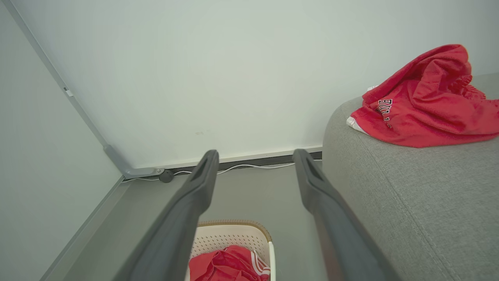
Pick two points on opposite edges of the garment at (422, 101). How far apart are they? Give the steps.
Real span ≈ 12.9 cm
Opposite edges: (418, 56), (426, 146)
Apparent span = √((426 - 418)² + (146 - 56)²) = 90 px
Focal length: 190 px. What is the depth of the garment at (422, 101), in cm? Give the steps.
Depth = focal length · real span / apparent span = 190 · 12.9 / 90 = 27.2 cm
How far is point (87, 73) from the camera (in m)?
0.617
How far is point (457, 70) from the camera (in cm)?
22.7
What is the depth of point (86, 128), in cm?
68.9
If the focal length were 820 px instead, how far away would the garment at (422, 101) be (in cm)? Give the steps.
Depth = focal length · real span / apparent span = 820 · 12.9 / 90 = 117.5 cm
